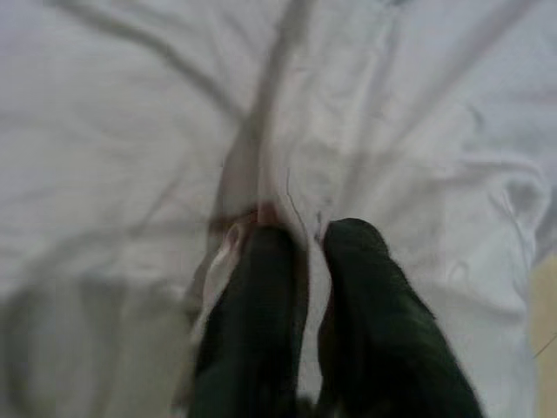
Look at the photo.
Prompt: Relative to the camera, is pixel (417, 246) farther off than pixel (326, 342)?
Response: yes

